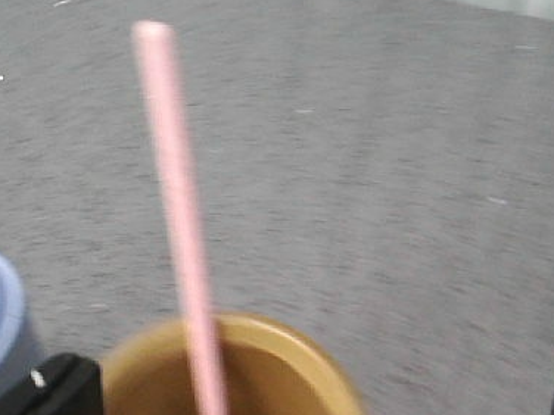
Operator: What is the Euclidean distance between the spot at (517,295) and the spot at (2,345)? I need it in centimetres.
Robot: 26.9 cm
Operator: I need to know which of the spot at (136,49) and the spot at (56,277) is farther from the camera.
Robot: the spot at (136,49)
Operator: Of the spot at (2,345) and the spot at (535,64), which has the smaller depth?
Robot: the spot at (2,345)
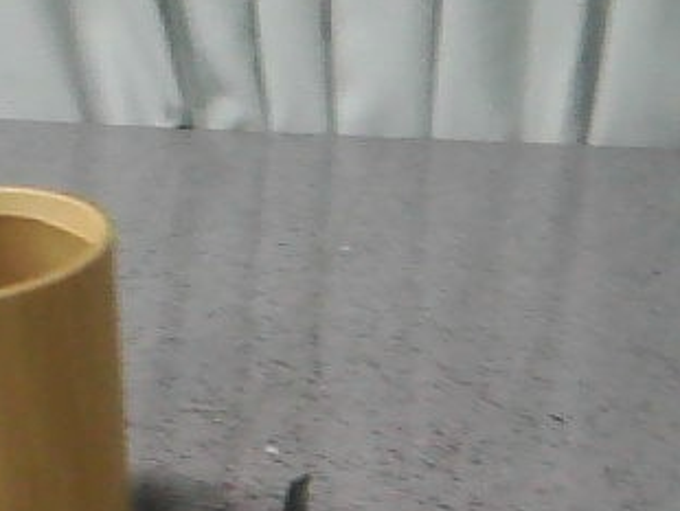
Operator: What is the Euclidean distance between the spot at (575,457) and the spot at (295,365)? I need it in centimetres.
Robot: 13.1 cm
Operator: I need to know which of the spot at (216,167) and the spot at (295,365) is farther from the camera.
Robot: the spot at (216,167)
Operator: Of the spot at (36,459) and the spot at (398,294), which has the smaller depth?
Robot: the spot at (36,459)
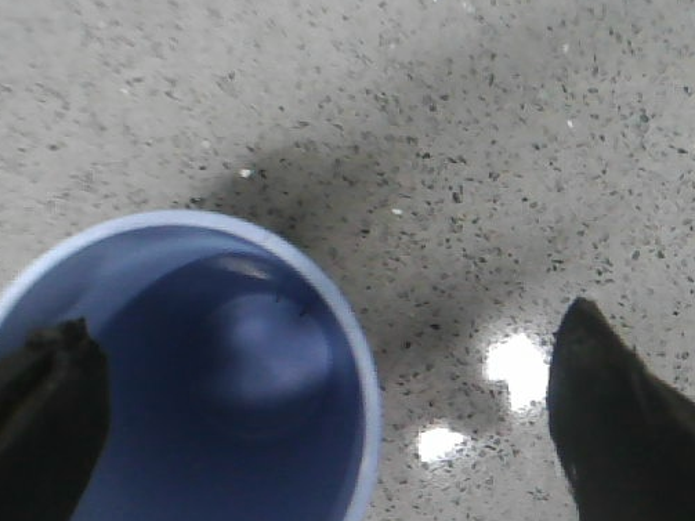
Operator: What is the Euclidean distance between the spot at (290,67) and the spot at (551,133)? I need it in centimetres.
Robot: 9.3 cm
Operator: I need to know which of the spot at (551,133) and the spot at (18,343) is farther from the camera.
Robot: the spot at (551,133)
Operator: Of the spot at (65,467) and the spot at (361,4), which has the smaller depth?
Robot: the spot at (65,467)
